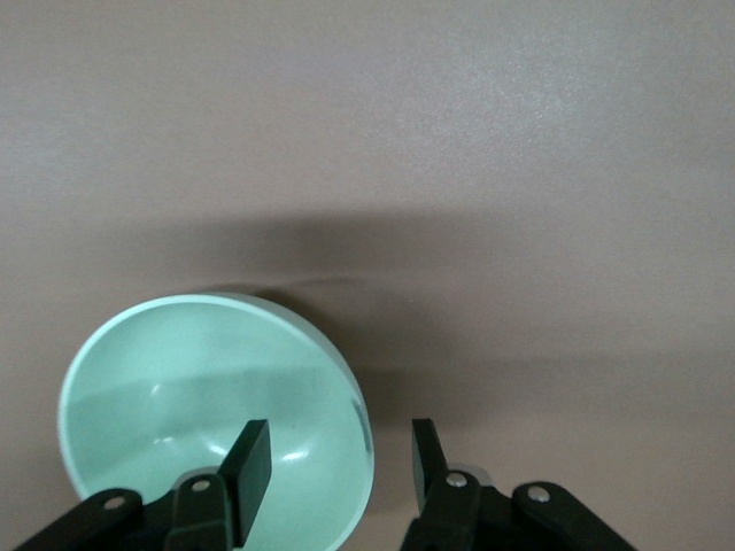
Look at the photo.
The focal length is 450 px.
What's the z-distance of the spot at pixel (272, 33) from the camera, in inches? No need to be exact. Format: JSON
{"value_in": 8}
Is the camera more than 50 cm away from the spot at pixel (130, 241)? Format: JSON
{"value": false}
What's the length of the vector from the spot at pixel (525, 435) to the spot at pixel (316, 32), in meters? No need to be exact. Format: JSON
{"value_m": 0.21}
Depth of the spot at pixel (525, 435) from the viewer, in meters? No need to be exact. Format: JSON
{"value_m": 0.22}
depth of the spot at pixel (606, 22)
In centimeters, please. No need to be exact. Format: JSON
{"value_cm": 18}
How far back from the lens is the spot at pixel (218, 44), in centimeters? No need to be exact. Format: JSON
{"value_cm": 19}
